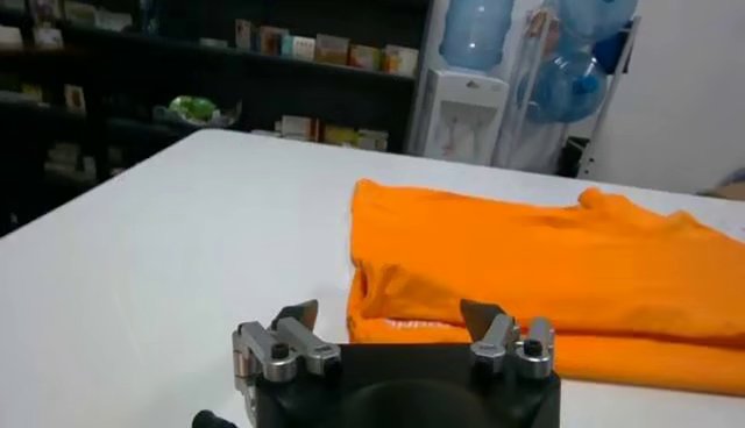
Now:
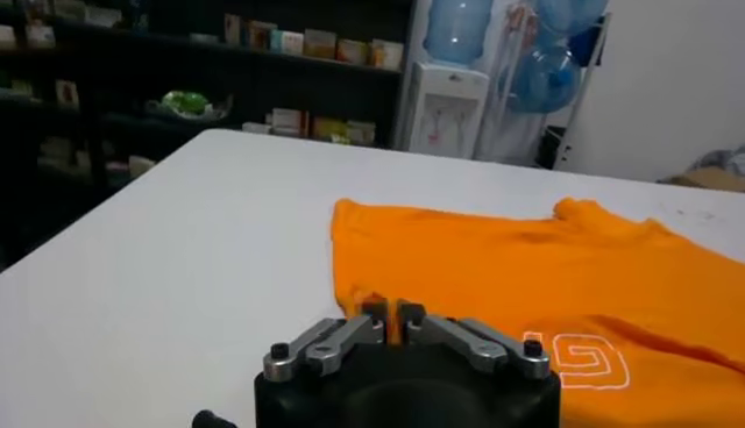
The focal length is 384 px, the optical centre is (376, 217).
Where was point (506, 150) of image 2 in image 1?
[525, 161]
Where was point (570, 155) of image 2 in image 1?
[593, 167]
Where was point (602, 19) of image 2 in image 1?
[630, 23]
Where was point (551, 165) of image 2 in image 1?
[573, 176]
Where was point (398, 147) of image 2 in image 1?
[412, 153]
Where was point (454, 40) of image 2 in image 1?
[472, 45]
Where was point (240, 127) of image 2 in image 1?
[246, 132]
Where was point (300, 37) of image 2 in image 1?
[312, 43]
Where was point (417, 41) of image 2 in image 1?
[433, 46]
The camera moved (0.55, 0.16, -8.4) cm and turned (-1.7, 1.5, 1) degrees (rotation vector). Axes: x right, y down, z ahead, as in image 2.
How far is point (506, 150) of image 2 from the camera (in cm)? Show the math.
Same point in image 1: (525, 161)
Lens distortion: small
Without the rotation = (525, 161) rotated by (1.7, -1.5, -1) degrees = (513, 147)
Parallax in x = 513 − 506 = 7 px, too small to triangulate
Estimated depth ≈ 213.1 cm
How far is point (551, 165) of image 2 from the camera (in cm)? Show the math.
Same point in image 1: (573, 176)
Lens distortion: small
Without the rotation = (573, 176) rotated by (1.7, -1.5, -1) degrees = (560, 162)
Parallax in x = 560 − 551 = 9 px, too small to triangulate
Estimated depth ≈ 194.9 cm
